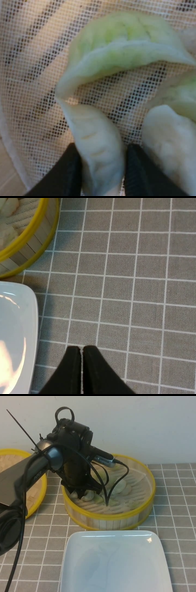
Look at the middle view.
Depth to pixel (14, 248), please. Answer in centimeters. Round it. about 36 centimeters
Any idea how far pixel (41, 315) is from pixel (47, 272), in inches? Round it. about 3 inches
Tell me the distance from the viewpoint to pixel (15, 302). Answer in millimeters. about 406 millimeters
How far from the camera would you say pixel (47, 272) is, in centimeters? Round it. about 42 centimeters
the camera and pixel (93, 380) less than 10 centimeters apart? yes
